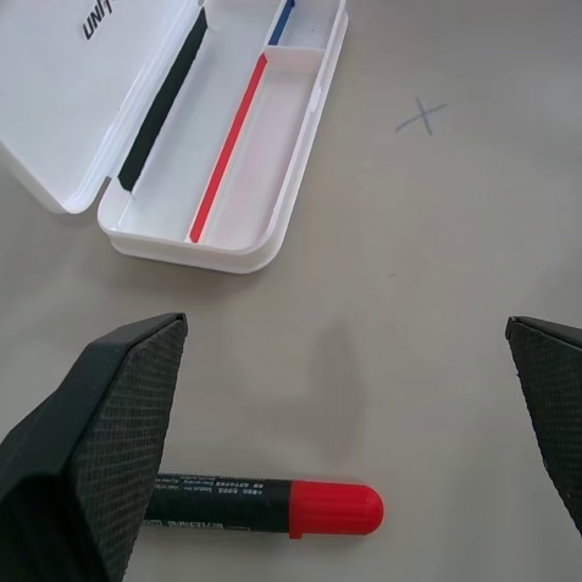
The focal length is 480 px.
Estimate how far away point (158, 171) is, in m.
0.257
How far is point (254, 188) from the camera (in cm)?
24.7
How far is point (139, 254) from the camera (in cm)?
22.9
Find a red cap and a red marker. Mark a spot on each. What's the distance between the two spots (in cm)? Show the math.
Red cap: at (323, 509), depth ≈ 16.5 cm
Red marker: at (297, 506), depth ≈ 16.6 cm
Offset in the image plane ≈ 0.9 cm
Depth offset = 16.6 − 16.5 = 0.1 cm
Straight-line distance = √(offset in the image plane² + depth offset²) = √(0.9² + 0.1²) = 0.9 cm
